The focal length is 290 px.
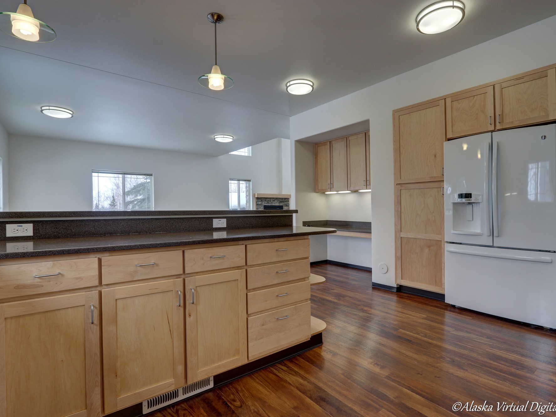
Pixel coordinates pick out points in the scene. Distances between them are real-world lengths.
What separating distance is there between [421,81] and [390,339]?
2.83 m

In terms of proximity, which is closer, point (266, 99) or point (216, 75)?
point (216, 75)

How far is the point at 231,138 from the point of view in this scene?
6.48 m

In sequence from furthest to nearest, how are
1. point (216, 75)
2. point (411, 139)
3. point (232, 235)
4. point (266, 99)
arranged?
1. point (266, 99)
2. point (411, 139)
3. point (216, 75)
4. point (232, 235)

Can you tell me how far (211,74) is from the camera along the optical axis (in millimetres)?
2360

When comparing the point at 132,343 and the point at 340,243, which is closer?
the point at 132,343

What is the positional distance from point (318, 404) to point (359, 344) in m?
0.76

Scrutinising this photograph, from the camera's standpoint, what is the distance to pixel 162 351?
58.6 inches

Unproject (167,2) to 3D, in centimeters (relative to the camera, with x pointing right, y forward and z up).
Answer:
(-89, 233, 166)

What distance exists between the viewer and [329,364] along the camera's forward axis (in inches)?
75.1

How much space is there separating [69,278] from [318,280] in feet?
5.23

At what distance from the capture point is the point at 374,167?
3801mm

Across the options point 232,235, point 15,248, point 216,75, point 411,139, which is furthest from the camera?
point 411,139

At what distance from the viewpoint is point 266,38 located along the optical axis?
282cm

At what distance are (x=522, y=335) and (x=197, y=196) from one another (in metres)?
7.30

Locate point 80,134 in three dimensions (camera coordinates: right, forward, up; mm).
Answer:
(-4208, 6184, 1588)

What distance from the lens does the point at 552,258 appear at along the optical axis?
230cm

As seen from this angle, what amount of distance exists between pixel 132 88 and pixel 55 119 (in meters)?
2.40

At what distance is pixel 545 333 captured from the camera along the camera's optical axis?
7.47 feet

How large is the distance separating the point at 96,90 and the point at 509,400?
5.31 m

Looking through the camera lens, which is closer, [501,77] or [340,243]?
[501,77]

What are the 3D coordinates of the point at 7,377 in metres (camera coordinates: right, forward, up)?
(-1.09, 1.18, -0.68)

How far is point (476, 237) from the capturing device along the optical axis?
8.94 ft
